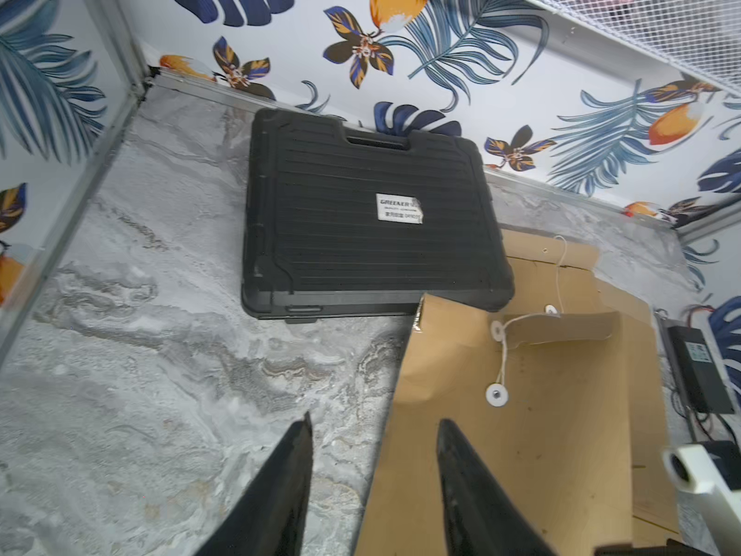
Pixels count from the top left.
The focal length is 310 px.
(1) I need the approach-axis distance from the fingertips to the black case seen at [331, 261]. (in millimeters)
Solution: approximately 270 mm
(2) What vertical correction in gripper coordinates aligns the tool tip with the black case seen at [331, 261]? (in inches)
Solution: 3.1 in down
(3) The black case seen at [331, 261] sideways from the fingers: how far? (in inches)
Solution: 2.1 in left
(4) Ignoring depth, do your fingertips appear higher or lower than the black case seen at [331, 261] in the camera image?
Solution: lower
